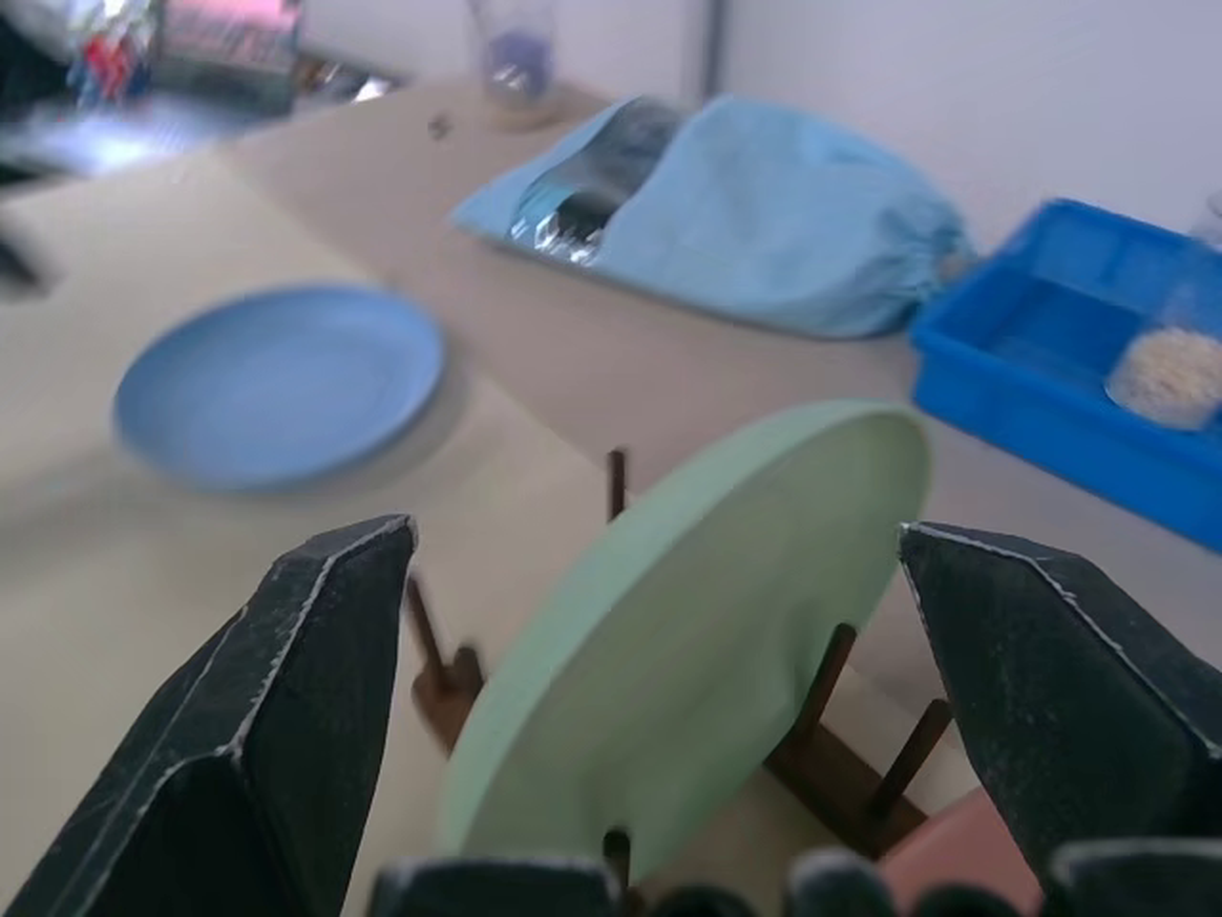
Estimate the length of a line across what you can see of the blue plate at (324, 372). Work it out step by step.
Physical size: about 18.8 cm
Edges: (120, 435), (443, 336)
Size in pixels = sqrt((443 - 120)^2 + (435 - 336)^2) = 338 px
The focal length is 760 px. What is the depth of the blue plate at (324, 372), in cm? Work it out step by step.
Distance from the camera = focal length * physical size / size in pixels = 760 * 18.8 / 338 = 42.3 cm
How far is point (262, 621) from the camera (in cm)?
6.8
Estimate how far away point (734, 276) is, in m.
0.503
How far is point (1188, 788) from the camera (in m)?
0.060
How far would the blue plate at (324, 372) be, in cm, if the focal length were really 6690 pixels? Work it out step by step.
Distance from the camera = focal length * physical size / size in pixels = 6690 * 18.8 / 338 = 372.1 cm
